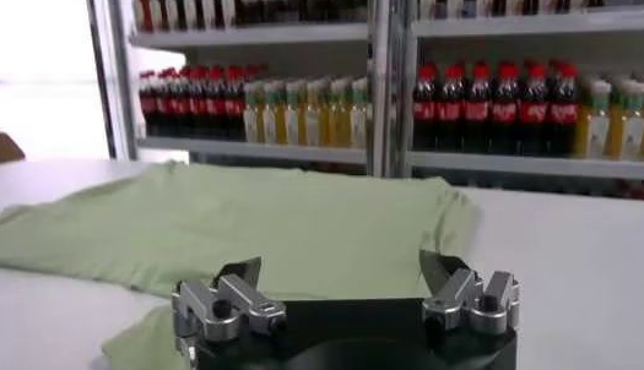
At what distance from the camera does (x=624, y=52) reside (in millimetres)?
844

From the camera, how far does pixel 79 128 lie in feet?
7.590

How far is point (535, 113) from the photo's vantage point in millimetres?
757

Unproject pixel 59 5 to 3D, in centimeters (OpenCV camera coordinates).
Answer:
(-133.3, -91.3, 202.9)

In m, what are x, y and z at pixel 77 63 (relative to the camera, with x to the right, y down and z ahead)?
(-1.299, -0.650, 2.136)

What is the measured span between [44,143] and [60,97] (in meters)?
0.356

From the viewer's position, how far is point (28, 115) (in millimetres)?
2383

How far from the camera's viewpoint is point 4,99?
2.385 metres

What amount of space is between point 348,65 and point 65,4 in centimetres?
178.0

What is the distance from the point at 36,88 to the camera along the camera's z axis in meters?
2.293

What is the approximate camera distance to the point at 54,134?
2385 mm

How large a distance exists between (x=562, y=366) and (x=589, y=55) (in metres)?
0.862

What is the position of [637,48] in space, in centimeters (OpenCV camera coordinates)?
(68.3, -29.6, 83.6)

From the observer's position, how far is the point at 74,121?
2308mm

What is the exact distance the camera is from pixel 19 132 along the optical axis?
96.59 inches
